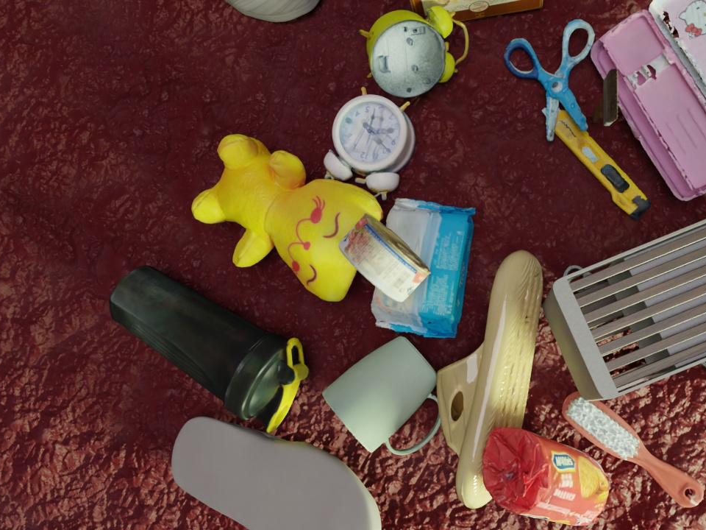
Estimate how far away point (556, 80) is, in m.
0.730
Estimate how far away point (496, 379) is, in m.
0.657
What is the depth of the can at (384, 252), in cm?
65.3
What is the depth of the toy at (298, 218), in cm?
72.8
